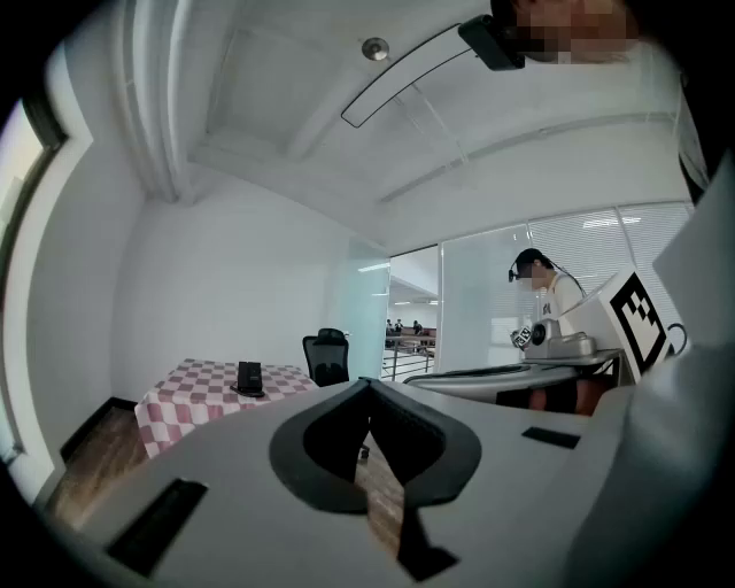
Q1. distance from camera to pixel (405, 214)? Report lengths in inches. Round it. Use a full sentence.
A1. From the viewpoint of this photo, pixel (405, 214) is 106 inches away.

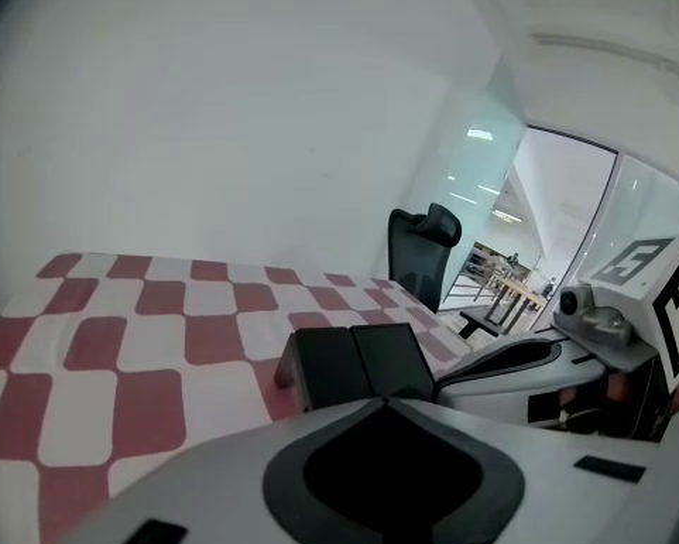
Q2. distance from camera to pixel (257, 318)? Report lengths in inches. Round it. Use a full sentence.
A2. From the viewpoint of this photo, pixel (257, 318) is 12 inches away.

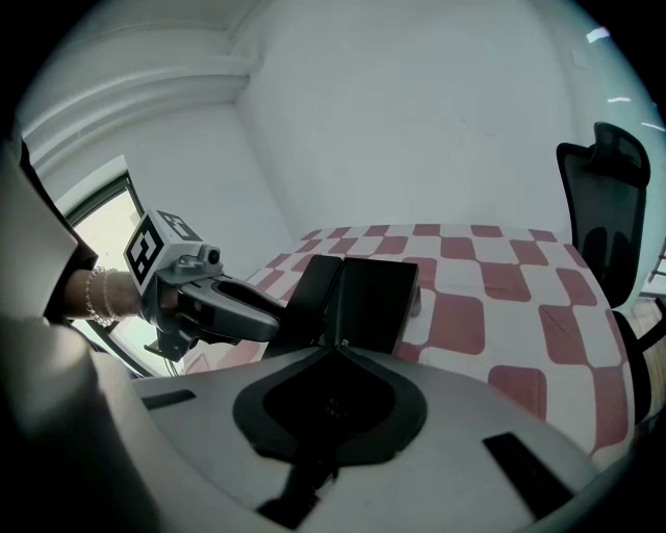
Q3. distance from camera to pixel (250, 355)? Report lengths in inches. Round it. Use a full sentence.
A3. From the viewpoint of this photo, pixel (250, 355) is 8 inches away.

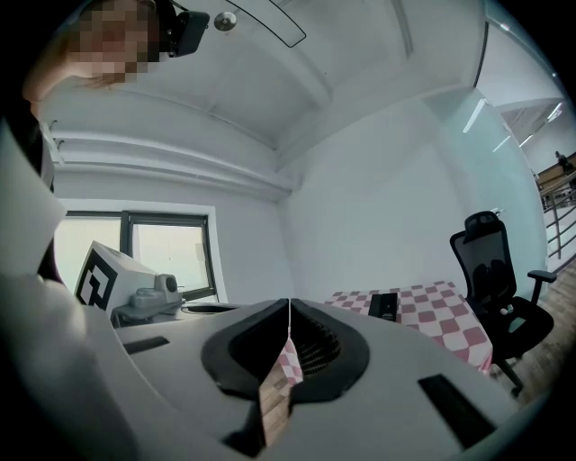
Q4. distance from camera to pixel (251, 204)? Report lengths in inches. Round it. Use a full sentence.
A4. From the viewpoint of this photo, pixel (251, 204) is 70 inches away.

